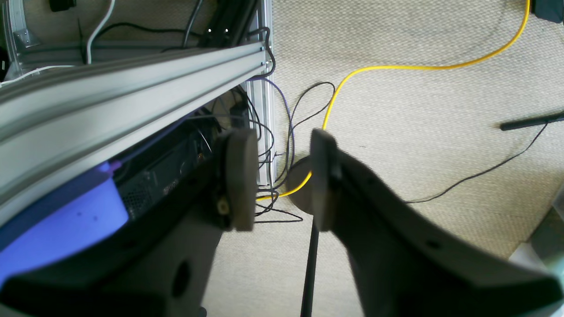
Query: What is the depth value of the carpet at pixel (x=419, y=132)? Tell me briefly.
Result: The camera sees the carpet at pixel (x=419, y=132) at a depth of 63 centimeters.
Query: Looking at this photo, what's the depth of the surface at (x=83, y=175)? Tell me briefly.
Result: The distance from the camera to the surface at (x=83, y=175) is 16 centimeters.
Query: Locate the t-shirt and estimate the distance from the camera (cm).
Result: I can't tell, because I don't see any t-shirt.
